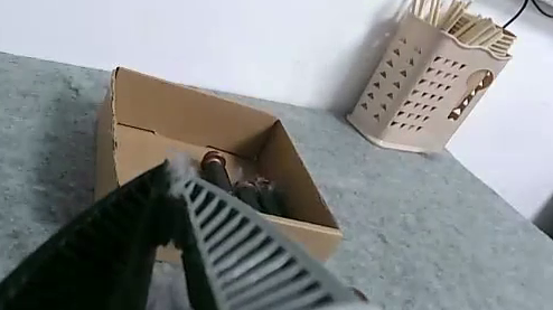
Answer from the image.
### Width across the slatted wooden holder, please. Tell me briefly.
Around 5.4 inches across.

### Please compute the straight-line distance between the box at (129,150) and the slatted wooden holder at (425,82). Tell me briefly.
Around 15.2 inches, point to point.

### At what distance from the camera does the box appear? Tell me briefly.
About 15.9 inches from the camera.

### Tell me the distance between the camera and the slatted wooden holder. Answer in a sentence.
Its depth is about 23.7 inches.

